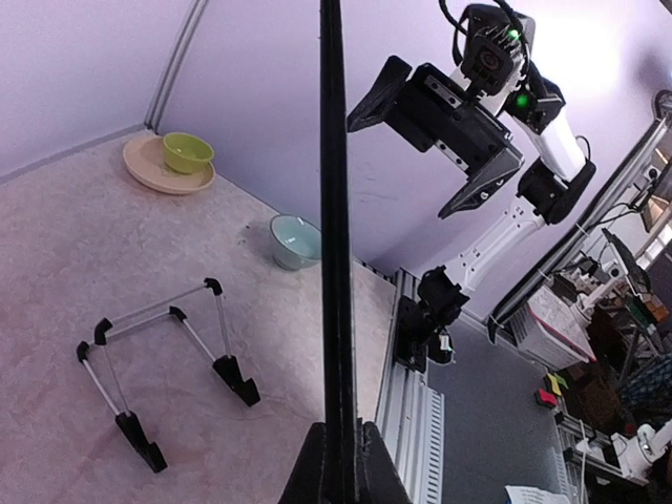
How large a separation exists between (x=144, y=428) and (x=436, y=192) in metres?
0.715

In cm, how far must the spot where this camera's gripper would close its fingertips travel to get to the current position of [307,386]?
42.6

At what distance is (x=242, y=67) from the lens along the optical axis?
0.758 meters

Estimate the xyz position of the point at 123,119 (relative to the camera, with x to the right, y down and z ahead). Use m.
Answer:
(-0.498, -0.311, 0.728)

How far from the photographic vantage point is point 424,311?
2.192 ft

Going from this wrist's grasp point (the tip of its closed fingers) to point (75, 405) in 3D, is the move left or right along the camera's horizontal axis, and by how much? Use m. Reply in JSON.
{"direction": "left", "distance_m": 0.276}

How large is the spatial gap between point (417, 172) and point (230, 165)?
450 millimetres

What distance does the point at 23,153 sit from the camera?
0.479 metres

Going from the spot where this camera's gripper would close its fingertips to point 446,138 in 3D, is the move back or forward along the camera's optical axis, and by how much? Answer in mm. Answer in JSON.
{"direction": "forward", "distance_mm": 194}

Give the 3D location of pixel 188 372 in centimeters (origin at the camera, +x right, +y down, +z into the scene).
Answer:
(-18.2, 14.6, 41.4)

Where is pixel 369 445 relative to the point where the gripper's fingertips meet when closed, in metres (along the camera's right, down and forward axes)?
(0.006, -0.006, -0.016)

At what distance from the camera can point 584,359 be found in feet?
2.843

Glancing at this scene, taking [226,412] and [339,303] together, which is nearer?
[339,303]

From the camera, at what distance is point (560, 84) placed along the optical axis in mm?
627

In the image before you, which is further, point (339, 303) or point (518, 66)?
point (518, 66)

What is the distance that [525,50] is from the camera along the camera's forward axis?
21.4 centimetres

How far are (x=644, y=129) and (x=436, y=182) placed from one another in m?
0.530

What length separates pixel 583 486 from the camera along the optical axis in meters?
0.585

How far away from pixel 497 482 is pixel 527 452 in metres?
0.148

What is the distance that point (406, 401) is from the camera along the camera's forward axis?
566 mm

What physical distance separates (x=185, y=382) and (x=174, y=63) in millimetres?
738

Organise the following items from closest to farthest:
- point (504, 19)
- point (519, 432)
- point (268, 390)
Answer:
point (504, 19), point (268, 390), point (519, 432)

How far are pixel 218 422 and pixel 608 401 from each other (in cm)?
329.8

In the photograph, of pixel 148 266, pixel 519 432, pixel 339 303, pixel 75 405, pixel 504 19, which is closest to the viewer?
pixel 339 303

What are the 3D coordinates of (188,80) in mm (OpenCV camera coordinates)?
(-363, -421, 791)

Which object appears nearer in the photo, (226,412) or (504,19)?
(504,19)

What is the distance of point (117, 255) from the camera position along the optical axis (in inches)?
18.84
